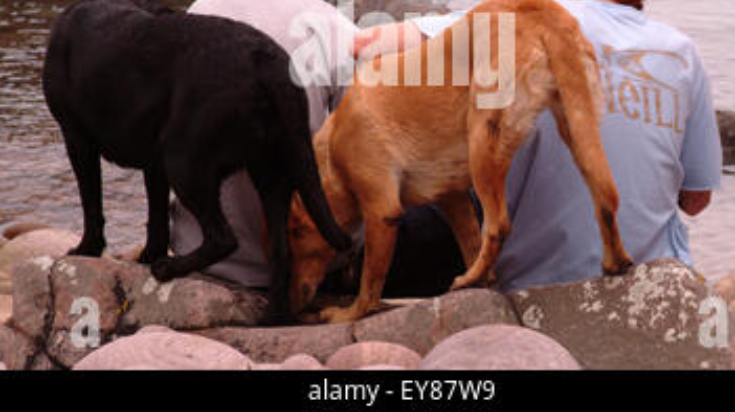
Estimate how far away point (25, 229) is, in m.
7.99
